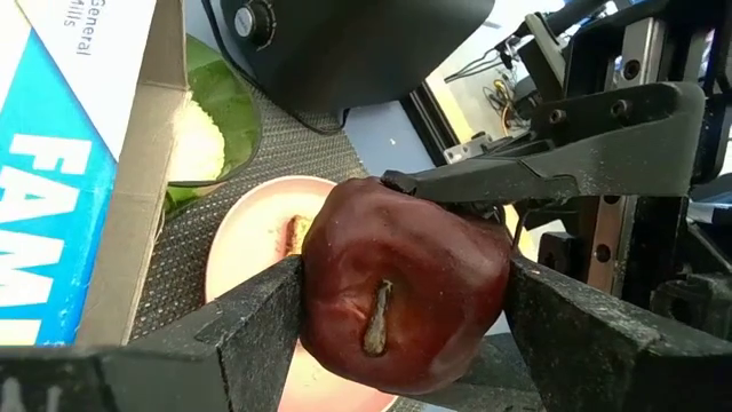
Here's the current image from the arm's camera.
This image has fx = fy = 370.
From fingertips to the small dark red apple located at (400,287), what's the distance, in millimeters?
It measures 17 mm.
